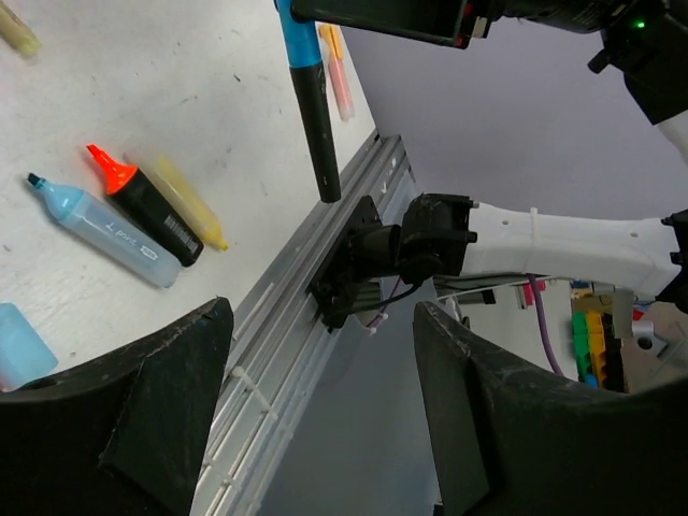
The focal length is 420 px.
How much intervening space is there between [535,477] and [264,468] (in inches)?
13.52

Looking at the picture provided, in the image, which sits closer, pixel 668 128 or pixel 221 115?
pixel 668 128

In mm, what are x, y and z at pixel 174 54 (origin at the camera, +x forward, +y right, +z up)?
(322, -124, 160)

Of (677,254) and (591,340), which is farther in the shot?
(591,340)

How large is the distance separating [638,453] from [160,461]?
0.290ft

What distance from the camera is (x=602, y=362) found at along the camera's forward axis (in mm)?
2521

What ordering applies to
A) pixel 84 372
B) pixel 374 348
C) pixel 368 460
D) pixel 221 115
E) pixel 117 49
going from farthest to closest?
pixel 374 348 → pixel 368 460 → pixel 221 115 → pixel 117 49 → pixel 84 372

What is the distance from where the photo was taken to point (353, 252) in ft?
1.66

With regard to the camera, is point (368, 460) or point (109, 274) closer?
point (109, 274)

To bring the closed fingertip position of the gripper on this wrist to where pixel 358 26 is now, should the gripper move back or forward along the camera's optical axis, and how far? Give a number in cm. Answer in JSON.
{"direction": "forward", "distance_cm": 4.8}

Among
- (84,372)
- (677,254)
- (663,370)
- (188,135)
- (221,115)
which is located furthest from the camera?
(663,370)

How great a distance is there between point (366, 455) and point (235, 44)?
0.47m

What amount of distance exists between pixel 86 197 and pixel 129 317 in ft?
0.26

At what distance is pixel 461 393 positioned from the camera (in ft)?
0.29

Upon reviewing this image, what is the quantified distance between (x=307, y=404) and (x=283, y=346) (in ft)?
0.23

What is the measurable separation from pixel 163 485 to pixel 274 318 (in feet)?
1.01

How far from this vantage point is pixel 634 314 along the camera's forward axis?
2.754 ft

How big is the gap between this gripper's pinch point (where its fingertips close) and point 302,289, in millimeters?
295

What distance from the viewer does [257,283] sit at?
37.9cm

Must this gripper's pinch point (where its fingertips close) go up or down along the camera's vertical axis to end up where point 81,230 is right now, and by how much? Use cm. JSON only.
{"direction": "up", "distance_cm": 3.5}

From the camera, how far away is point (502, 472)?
68mm

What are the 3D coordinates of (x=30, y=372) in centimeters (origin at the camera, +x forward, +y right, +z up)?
(20.1, -14.7, -5.3)

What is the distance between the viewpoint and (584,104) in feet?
1.94

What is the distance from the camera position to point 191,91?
0.33 m

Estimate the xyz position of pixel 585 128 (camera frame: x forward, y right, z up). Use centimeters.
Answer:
(61.0, 36.4, 19.5)

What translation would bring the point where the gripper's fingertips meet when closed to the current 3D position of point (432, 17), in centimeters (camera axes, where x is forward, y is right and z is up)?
(5.6, 5.3, 13.7)

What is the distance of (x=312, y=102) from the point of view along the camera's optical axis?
210 mm
